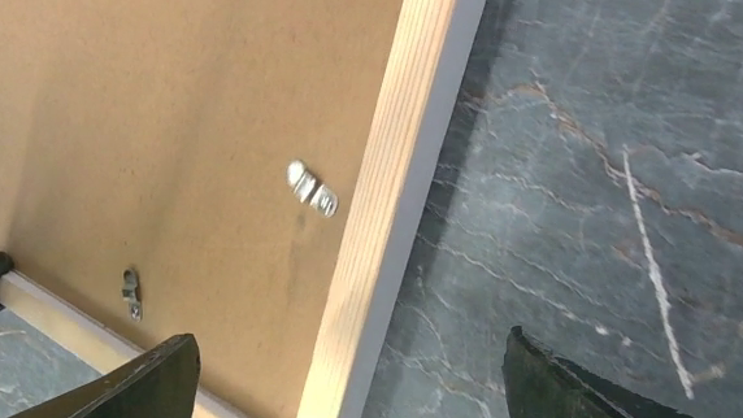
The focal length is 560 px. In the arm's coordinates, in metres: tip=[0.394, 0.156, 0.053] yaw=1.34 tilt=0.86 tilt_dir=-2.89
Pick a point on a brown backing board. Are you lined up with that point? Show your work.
Brown backing board: pixel (53, 118)
Where the gripper would land if lowered straight down: (413, 314)
Gap right in the image ≈ -0.177 m
Gap up in the image ≈ 0.074 m
Image right, in the arm's axes = (cos(yaw), sin(yaw)) = (cos(1.34), sin(1.34)) = (0.229, 0.973)
Image up, in the arm's axes = (-sin(yaw), cos(yaw)) = (-0.973, 0.229)
Move = gap right × image right + gap up × image up = -0.177 × (0.229, 0.973) + 0.074 × (-0.973, 0.229) = (-0.113, -0.155) m
Target = tip + move = (0.394, 0.156) + (-0.113, -0.155) = (0.281, 0.001) m
Distance to move = √((-0.113)² + (-0.155)²) = 0.192 m
Lined up (within 0.02 m)? 0.192 ≥ 0.02, so no
